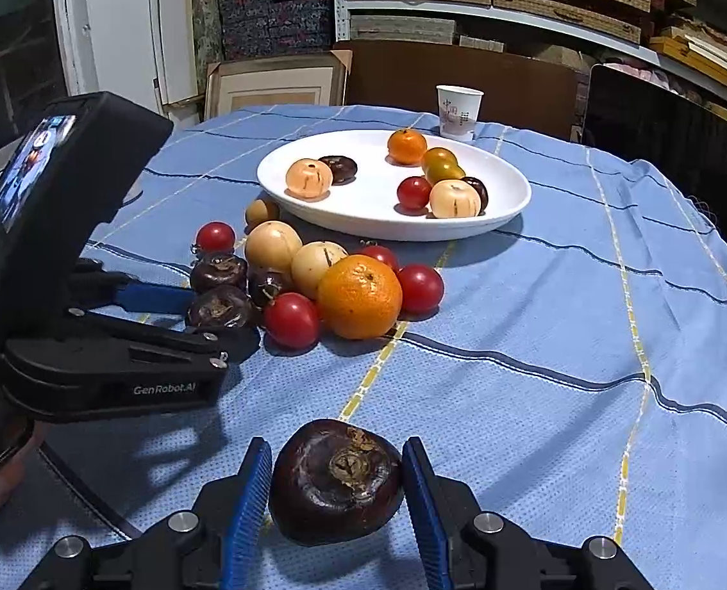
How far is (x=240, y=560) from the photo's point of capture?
65 mm

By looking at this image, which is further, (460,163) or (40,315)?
(460,163)

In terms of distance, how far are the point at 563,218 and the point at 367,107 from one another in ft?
1.646

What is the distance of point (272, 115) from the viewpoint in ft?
2.305

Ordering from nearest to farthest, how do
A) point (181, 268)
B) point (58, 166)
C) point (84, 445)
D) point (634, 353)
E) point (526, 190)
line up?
point (58, 166), point (84, 445), point (634, 353), point (181, 268), point (526, 190)

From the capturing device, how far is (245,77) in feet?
4.672

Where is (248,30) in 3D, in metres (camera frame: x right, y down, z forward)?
(-0.480, -1.211, 1.429)

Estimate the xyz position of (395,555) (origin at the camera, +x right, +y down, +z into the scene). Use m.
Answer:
(0.014, 0.096, 0.124)

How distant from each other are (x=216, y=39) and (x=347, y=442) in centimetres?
195.6

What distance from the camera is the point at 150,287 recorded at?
201 millimetres

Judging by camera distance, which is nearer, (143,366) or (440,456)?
(143,366)

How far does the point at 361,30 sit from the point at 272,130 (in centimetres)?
101.7

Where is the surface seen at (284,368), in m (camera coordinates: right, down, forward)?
(-0.042, 0.039, 0.204)

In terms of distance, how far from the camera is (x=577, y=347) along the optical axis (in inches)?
8.65

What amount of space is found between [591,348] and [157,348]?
0.239 meters

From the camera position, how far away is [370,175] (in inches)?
16.07

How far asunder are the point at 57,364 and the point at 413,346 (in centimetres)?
17.7

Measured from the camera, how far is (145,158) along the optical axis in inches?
4.04

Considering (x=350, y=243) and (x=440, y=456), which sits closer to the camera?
(x=440, y=456)

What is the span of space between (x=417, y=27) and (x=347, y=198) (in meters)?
1.274

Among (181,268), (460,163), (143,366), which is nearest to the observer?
(143,366)

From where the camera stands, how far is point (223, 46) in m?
1.502

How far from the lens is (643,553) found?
4.50 inches
